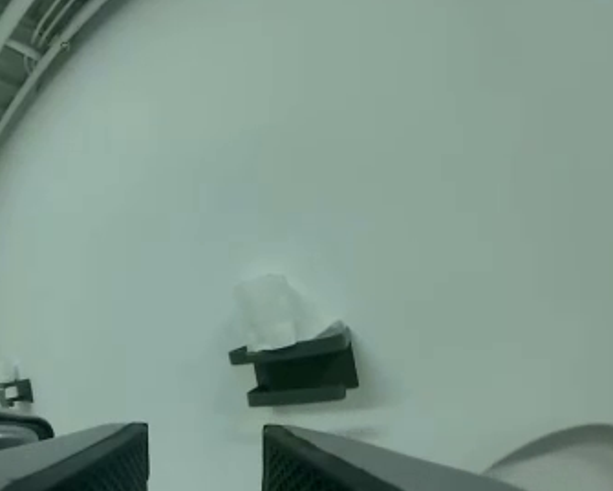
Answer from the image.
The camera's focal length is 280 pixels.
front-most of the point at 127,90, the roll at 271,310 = the roll at 271,310
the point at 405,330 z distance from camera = 42.2 centimetres
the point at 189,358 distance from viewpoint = 48.1 centimetres
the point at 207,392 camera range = 46.1 centimetres
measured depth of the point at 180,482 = 42.5 centimetres
